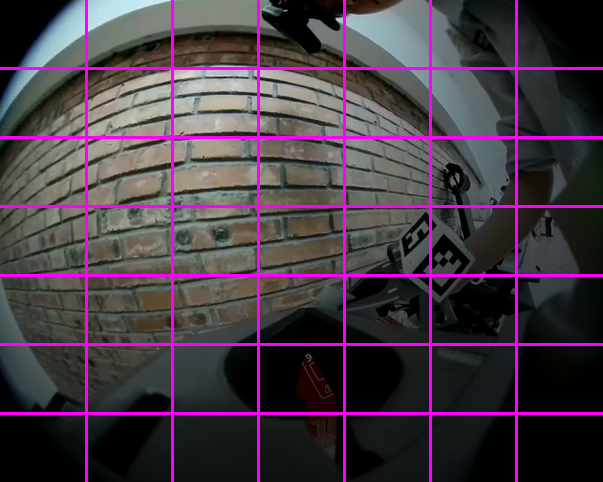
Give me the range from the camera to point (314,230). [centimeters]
approx. 34.8 cm

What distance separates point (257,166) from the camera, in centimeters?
approx. 28.0 cm

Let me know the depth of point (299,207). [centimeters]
approx. 32.7 cm

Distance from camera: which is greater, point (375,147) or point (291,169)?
point (375,147)

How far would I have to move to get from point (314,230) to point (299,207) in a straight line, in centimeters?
approx. 6.6 cm

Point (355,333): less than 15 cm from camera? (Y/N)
Y

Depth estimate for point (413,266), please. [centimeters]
approx. 12.8 cm

